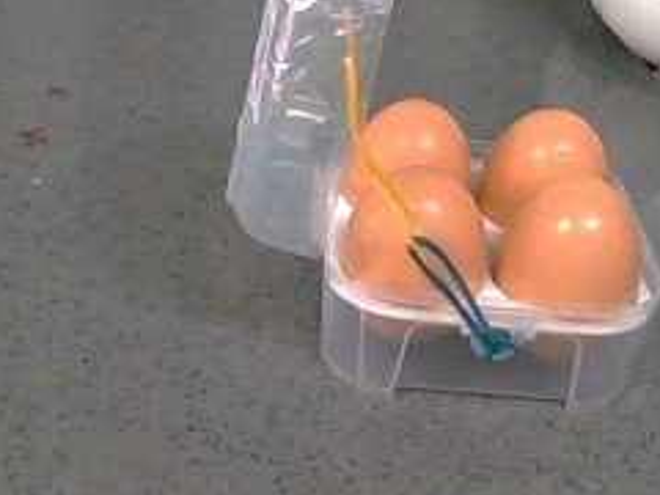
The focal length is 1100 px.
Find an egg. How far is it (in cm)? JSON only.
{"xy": [570, 248], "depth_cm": 30.7}
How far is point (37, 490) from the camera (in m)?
0.29
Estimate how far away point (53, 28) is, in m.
0.57
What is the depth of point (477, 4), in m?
0.65
